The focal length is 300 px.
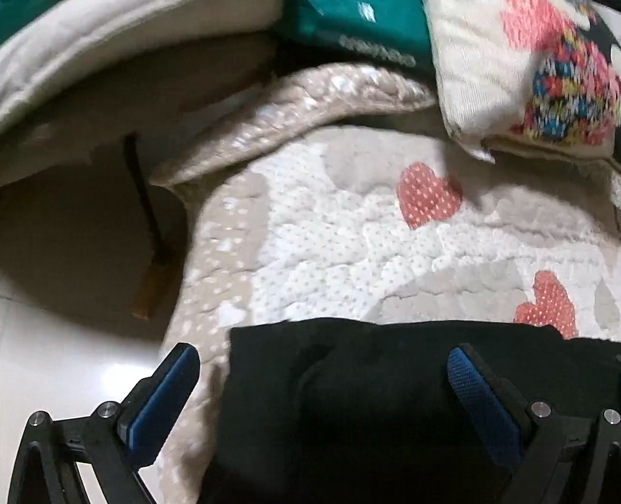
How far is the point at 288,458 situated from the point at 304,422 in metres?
0.02

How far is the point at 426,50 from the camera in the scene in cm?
17.6

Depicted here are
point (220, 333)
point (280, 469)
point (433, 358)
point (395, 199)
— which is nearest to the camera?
point (280, 469)

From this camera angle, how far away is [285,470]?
0.301 ft

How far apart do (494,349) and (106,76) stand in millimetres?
257

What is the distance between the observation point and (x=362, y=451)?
9.6cm

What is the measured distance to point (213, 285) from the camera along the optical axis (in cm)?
14.8

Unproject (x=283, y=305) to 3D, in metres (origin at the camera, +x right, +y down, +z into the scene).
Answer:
(-0.012, 0.024, 0.134)

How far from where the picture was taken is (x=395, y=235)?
15.3 cm

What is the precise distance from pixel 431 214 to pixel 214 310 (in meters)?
0.13

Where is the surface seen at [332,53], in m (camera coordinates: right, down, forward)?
(0.015, -0.153, 0.190)

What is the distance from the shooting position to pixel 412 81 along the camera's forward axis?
195mm

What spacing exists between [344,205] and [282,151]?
54 mm

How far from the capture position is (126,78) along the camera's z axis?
12.8 cm

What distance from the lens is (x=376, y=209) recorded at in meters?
0.16

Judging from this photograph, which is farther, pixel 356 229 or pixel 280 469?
pixel 356 229

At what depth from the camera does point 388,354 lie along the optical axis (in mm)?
117

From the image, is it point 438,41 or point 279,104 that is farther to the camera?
point 279,104

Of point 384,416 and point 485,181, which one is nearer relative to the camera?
point 384,416

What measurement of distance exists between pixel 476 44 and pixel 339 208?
0.435 feet

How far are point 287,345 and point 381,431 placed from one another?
5.4cm

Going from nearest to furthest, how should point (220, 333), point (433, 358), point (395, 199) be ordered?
point (433, 358)
point (220, 333)
point (395, 199)

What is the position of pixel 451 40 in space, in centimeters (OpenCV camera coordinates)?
(8.4, -13.0, 13.0)
